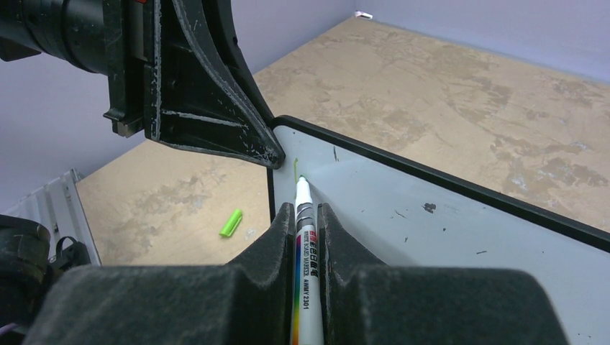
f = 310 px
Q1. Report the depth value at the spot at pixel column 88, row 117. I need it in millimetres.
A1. ~542 mm

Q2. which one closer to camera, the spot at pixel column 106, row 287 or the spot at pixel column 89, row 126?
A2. the spot at pixel column 106, row 287

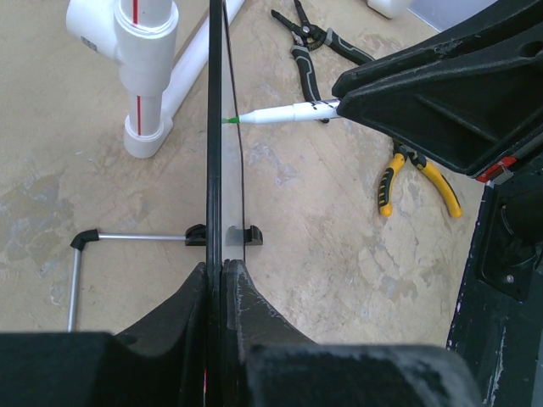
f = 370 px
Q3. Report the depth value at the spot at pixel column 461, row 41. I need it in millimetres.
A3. ~183 mm

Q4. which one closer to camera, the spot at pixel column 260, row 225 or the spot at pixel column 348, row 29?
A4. the spot at pixel column 260, row 225

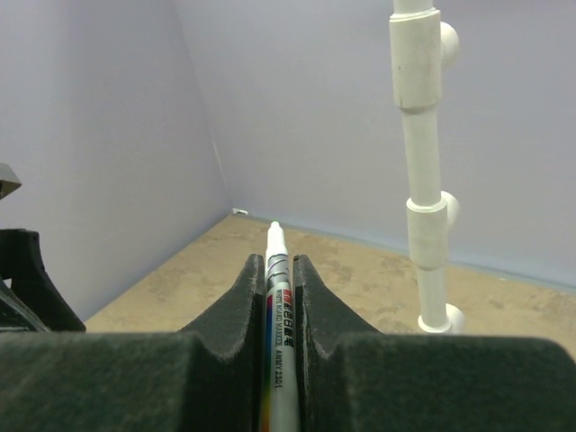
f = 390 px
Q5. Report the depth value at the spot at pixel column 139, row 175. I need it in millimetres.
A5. ~889 mm

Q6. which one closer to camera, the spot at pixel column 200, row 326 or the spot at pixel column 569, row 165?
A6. the spot at pixel column 200, row 326

